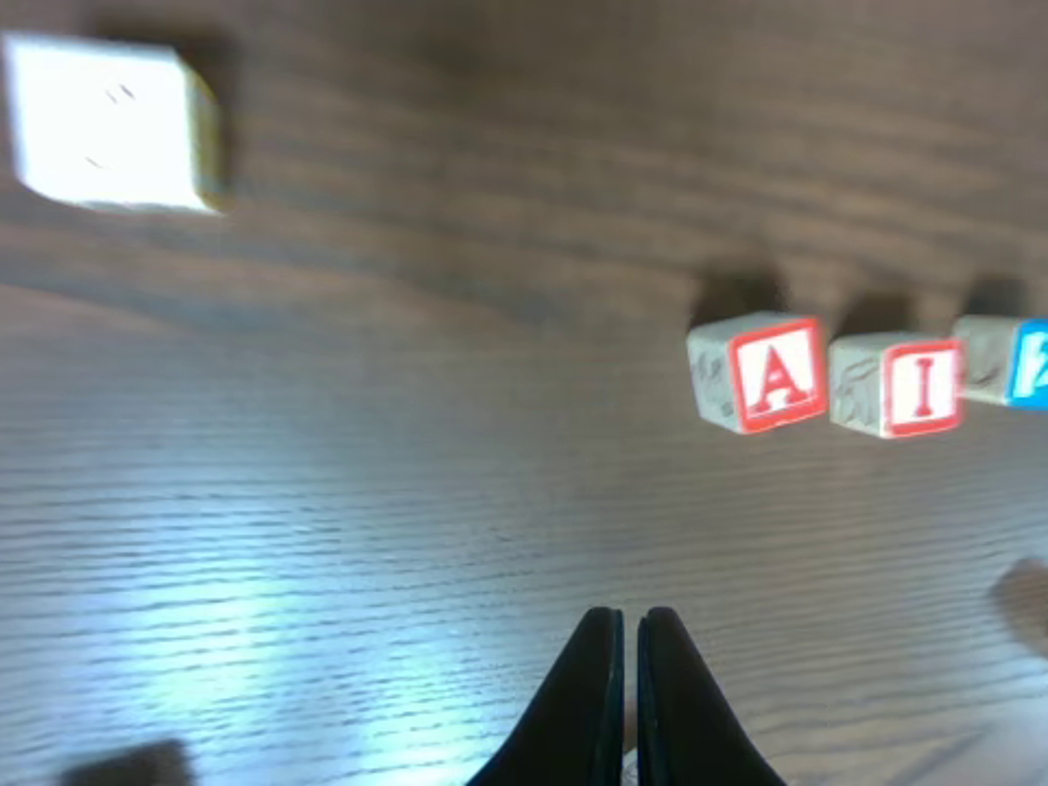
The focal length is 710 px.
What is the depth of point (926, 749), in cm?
29.5
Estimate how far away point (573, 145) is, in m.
0.211
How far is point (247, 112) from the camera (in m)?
0.183
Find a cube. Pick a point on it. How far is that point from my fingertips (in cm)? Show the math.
Where the fingertips would meet: pixel (618, 645), depth ≈ 9.5 cm
Cube: pixel (112, 110), depth ≈ 14.8 cm
Ahead = object depth − fingertip depth = 14.8 − 9.5 = 5.3 cm
Right of the fingertips ≈ -10.7 cm
Down from the fingertips ≈ -9.4 cm
Total distance = √(ahead² + right² + down²) = √(5.3² + (-10.7)² + (-9.4)²) = 15.2 cm
